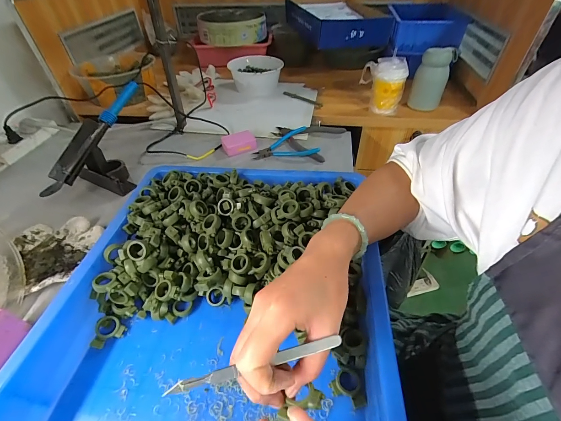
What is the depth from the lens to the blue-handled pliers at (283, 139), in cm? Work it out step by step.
Opposite edges: (253, 158), (319, 148)
Physical size across the line of sight ≈ 16.0 cm
Size in pixels = √((319 − 253)² + (158 − 148)²) = 67 px
Focal length ≈ 280 px
Depth = focal length × physical size ÷ size in pixels = 280 × 16.0 ÷ 67 = 66.9 cm
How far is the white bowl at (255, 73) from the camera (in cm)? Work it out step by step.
Opposite edges: (226, 66), (283, 66)
Physical size across the line of sight ≈ 18.3 cm
Size in pixels = 283 − 226 = 57 px
Depth = focal length × physical size ÷ size in pixels = 280 × 18.3 ÷ 57 = 89.9 cm
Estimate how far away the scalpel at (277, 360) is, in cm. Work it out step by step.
Opposite edges: (162, 395), (341, 340)
Physical size across the line of sight ≈ 14.5 cm
Size in pixels = √((341 − 162)² + (395 − 340)²) = 187 px
Depth = focal length × physical size ÷ size in pixels = 280 × 14.5 ÷ 187 = 21.7 cm
